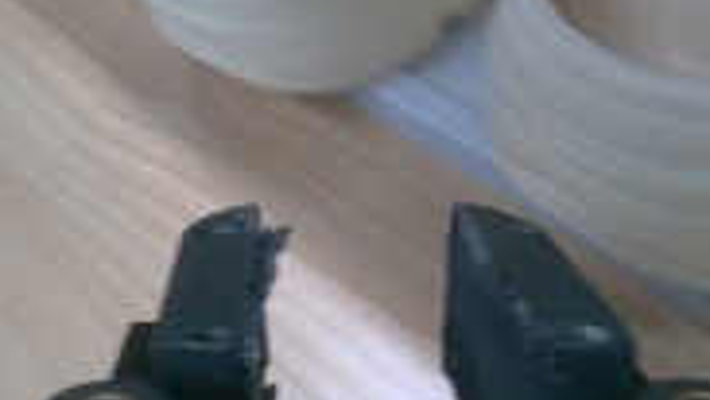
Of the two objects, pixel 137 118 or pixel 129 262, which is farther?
pixel 137 118

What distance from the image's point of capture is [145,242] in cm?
21.6

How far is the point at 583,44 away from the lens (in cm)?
13.8

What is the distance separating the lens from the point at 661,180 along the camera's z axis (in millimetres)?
140

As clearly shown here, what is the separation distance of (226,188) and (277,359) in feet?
0.172

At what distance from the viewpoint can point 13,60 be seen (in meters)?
0.269

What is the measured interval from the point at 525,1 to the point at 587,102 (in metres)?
0.022

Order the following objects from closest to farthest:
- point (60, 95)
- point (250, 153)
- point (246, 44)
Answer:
1. point (246, 44)
2. point (250, 153)
3. point (60, 95)

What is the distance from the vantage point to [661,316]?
17.9cm

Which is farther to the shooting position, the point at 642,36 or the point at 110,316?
the point at 110,316

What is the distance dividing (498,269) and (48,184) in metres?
0.178

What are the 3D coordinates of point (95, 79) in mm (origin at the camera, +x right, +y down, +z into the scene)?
(-80, -37, 255)

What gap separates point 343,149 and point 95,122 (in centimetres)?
7.8

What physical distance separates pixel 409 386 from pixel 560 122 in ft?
0.220

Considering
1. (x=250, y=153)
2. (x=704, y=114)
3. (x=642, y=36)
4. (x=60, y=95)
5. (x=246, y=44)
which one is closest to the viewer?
(x=704, y=114)

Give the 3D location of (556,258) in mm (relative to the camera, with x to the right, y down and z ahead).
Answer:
(21, 6, 92)

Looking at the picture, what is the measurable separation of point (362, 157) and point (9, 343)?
0.102 m

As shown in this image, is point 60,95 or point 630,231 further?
point 60,95

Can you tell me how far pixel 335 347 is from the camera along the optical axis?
0.189m

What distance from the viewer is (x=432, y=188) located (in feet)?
0.683

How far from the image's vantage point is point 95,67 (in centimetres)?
25.8

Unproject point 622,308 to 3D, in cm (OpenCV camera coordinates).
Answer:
(5.6, 2.3, 18.1)

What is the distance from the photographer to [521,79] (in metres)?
0.152
